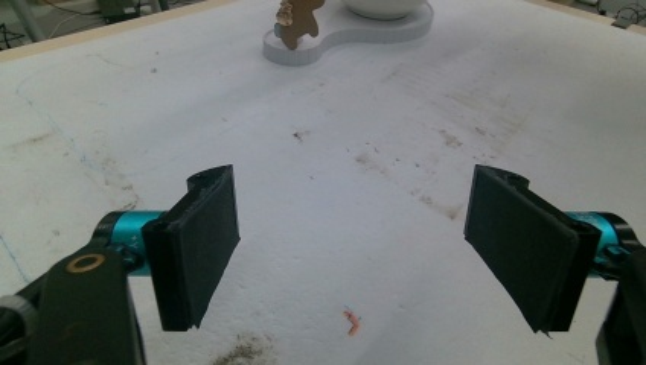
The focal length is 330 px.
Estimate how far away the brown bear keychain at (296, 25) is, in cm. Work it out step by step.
Physical size: about 3.8 cm
Edge pixels: (275, 25), (317, 25)
Size in the image = 317 - 275 = 42 px
Distance from the camera = focal length * physical size / size in the image = 330 * 3.8 / 42 = 29.9 cm
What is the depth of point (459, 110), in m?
0.282
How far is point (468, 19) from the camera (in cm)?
44.9
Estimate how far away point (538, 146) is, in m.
0.255
